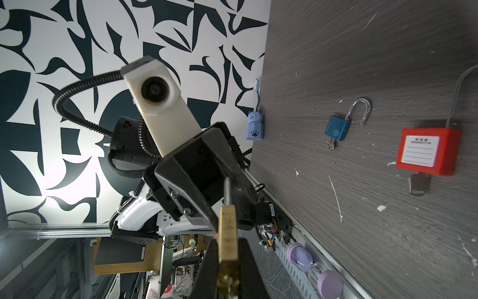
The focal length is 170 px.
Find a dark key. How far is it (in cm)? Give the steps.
Pixel: (419, 184)
Endpoints: (419, 172), (419, 196)
Apparent size = 196 − 172 = 24 px
True size ≈ 2.6 cm
Depth = focal length × true size ÷ apparent size = 170 × 2.6 ÷ 24 = 18.4 cm
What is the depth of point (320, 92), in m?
0.361
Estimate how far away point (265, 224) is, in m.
0.492
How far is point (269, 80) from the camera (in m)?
0.609
